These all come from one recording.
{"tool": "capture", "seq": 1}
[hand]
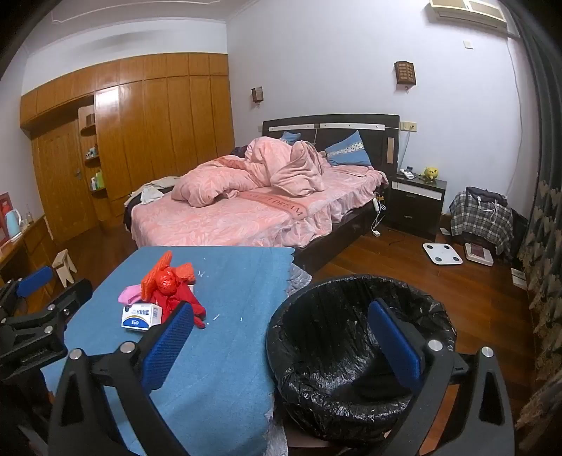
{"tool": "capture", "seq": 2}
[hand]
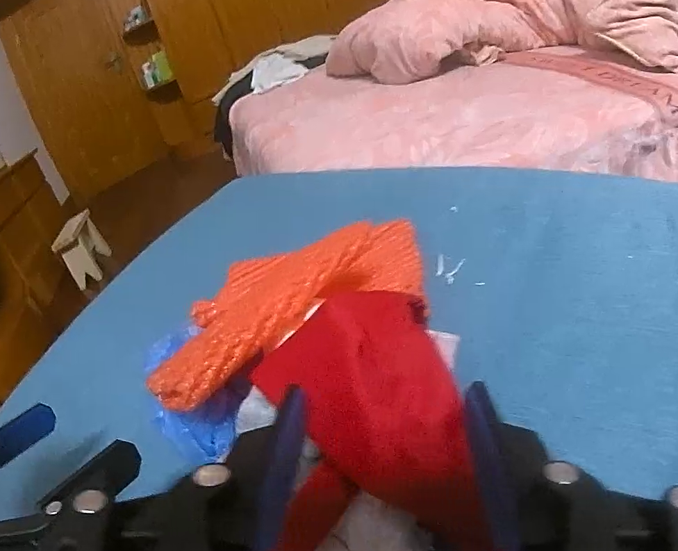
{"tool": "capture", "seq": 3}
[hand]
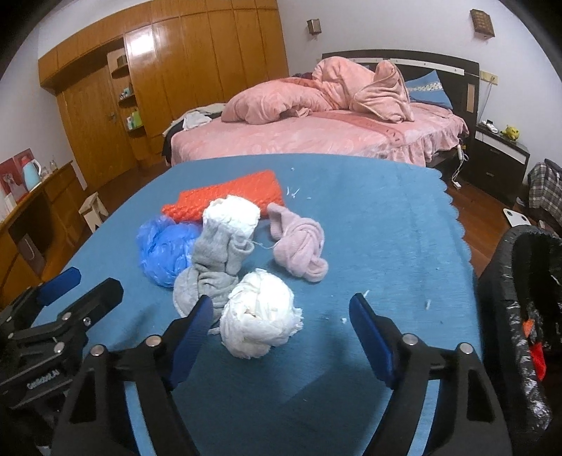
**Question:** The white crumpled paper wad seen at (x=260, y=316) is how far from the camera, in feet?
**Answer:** approximately 0.4 feet

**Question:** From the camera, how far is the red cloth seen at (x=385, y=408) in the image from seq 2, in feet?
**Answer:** approximately 0.4 feet

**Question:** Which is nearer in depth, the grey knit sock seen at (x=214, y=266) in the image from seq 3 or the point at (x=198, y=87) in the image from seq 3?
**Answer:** the grey knit sock seen at (x=214, y=266) in the image from seq 3

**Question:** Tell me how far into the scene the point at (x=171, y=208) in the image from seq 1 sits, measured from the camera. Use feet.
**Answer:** approximately 4.1 feet

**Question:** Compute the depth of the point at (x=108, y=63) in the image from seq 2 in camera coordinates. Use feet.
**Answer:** approximately 9.0 feet

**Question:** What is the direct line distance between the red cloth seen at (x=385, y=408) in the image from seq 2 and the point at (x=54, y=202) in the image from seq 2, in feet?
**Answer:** approximately 7.9 feet

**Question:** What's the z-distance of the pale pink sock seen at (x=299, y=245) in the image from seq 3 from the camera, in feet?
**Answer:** approximately 0.5 feet

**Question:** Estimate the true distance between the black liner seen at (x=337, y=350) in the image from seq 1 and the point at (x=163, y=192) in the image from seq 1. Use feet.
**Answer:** approximately 6.0 feet

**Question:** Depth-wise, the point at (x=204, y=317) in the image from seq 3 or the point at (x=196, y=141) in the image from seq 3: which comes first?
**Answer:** the point at (x=204, y=317) in the image from seq 3

